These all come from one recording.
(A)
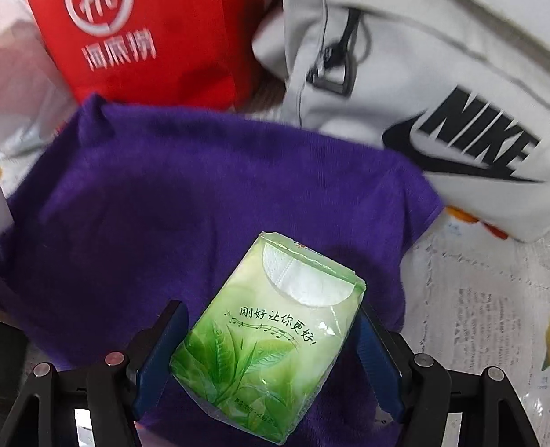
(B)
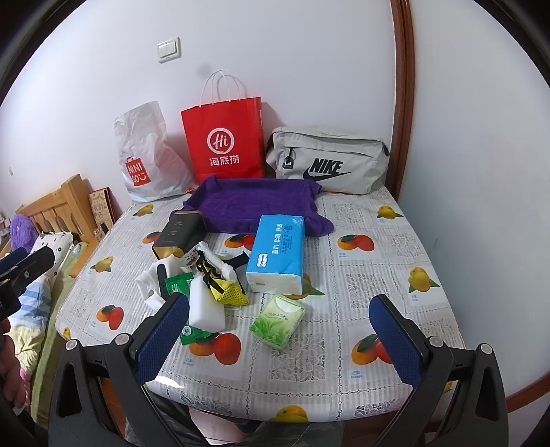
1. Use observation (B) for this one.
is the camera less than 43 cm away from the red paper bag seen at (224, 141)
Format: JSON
{"value": false}
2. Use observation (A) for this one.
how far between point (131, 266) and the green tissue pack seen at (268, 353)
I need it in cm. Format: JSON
{"value_cm": 13.0}
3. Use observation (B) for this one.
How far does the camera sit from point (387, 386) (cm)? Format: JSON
{"value_cm": 21.2}
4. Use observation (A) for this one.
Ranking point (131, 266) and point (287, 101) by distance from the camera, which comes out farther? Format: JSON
{"value": "point (287, 101)"}
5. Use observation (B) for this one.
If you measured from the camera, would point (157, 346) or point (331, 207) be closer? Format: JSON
{"value": "point (157, 346)"}
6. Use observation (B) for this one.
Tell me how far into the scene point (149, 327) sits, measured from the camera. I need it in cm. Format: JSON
{"value_cm": 7.0}
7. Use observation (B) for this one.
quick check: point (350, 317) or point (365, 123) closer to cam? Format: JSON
{"value": "point (350, 317)"}
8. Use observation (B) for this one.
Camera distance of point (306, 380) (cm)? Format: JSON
{"value_cm": 23.6}
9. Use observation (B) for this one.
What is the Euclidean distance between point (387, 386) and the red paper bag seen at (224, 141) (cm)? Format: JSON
{"value_cm": 68.9}
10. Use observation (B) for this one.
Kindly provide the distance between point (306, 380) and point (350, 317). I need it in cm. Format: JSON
{"value_cm": 12.5}
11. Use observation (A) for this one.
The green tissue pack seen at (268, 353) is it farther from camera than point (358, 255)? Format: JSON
{"value": false}
